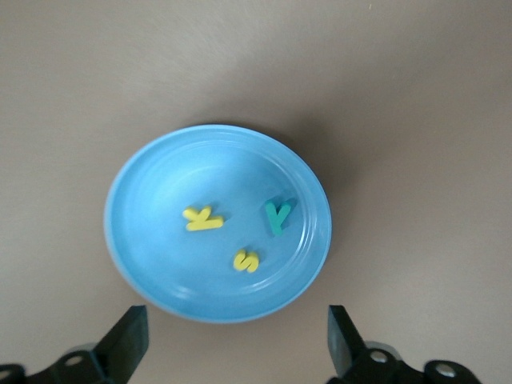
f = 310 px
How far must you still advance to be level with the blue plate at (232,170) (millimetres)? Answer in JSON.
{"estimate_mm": 115}
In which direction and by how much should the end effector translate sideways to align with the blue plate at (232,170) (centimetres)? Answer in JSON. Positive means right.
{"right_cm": -1.3}
